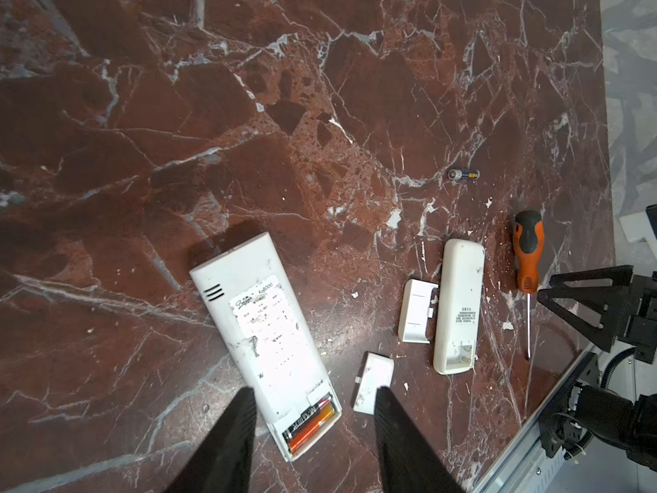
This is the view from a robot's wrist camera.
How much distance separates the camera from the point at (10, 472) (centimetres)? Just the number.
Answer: 13.6
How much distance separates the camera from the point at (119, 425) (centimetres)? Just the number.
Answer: 15.9
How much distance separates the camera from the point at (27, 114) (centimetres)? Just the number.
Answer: 13.4
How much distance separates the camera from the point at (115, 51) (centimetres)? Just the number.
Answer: 15.1
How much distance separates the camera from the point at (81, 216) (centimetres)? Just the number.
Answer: 14.6
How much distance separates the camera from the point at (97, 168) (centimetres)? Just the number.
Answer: 14.9
